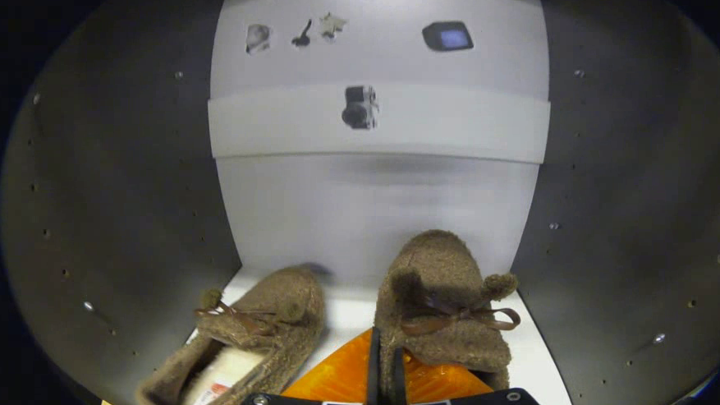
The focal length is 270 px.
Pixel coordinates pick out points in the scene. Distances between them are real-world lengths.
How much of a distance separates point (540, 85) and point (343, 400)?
0.998 feet

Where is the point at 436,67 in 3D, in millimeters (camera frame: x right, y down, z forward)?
(65, -141, 208)

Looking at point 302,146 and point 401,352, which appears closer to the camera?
point 401,352

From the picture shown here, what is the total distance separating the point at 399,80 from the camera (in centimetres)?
21.8

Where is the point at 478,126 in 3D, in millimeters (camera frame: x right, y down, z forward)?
(107, -82, 222)

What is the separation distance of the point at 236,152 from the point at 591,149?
12.77 inches

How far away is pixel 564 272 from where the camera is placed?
0.580 feet

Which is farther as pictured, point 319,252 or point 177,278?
point 319,252

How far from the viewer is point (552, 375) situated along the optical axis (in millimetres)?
141

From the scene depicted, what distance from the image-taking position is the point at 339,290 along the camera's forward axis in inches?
11.54

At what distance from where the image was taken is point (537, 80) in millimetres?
193

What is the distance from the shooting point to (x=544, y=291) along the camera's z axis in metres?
0.202

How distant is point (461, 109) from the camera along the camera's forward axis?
0.720ft

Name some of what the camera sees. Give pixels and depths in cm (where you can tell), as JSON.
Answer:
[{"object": "pale back panel", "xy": [376, 201], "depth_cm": 26.3}, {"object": "lighter band", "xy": [378, 136]}]

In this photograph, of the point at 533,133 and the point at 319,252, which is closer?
the point at 533,133

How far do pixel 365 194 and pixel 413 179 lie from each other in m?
0.049

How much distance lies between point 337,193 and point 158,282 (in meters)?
0.196

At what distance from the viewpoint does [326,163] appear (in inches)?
10.01
